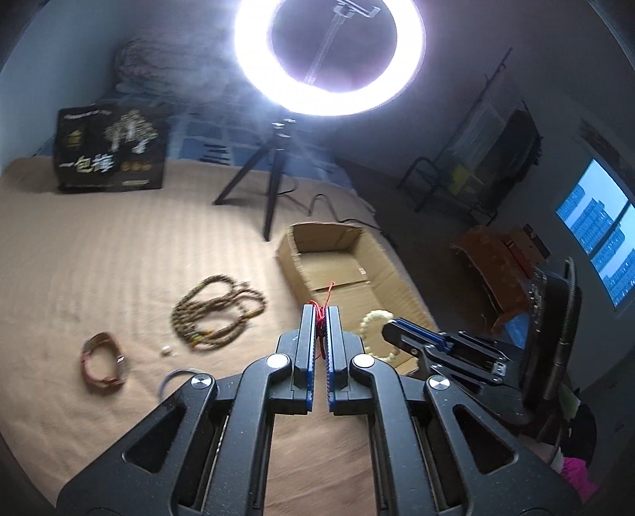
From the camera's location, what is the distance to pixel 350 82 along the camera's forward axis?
286 mm

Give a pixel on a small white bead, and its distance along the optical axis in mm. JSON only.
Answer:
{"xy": [166, 350], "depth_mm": 209}

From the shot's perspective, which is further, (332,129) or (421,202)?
(421,202)

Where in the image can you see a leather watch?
[101, 359]

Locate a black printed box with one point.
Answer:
(109,153)

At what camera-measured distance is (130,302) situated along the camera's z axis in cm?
22.3

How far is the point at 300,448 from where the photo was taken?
0.200 meters

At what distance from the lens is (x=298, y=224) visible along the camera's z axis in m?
0.360

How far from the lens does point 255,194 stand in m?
0.477

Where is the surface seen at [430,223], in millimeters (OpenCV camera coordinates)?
(861, -207, 1736)

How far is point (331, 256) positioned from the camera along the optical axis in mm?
433

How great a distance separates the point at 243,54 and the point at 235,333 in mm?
349

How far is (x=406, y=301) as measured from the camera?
0.373 m

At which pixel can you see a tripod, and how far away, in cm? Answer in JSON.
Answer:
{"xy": [274, 175], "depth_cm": 36.9}

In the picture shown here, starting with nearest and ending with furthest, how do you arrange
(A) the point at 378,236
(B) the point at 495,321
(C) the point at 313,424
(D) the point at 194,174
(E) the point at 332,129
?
(C) the point at 313,424 < (D) the point at 194,174 < (A) the point at 378,236 < (B) the point at 495,321 < (E) the point at 332,129

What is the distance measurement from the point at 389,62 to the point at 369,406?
1.250 feet

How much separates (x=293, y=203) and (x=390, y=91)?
11.83 inches

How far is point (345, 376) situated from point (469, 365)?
120mm

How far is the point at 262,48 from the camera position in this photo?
0.744 ft

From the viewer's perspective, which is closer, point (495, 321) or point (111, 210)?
point (111, 210)

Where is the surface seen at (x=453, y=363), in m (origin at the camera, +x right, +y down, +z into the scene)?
(0.094, 0.078, 0.137)

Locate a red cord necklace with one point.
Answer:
(326, 296)
